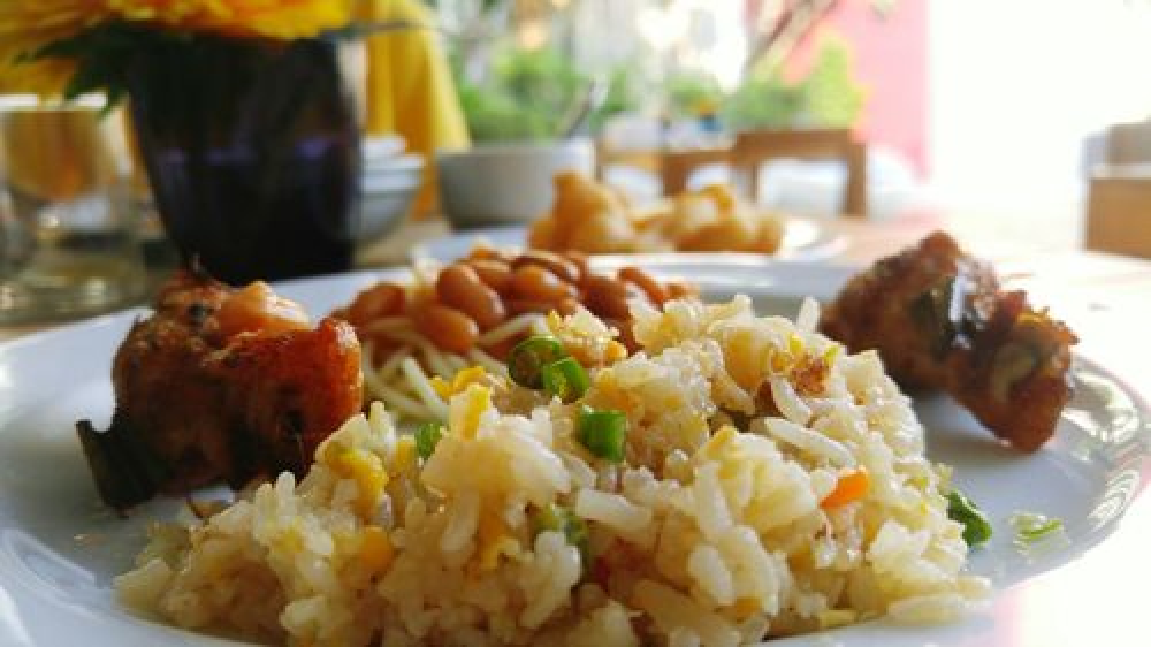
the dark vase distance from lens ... 28 inches
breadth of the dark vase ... 4 inches
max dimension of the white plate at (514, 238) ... 8 inches
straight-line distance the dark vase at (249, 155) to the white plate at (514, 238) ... 7 inches
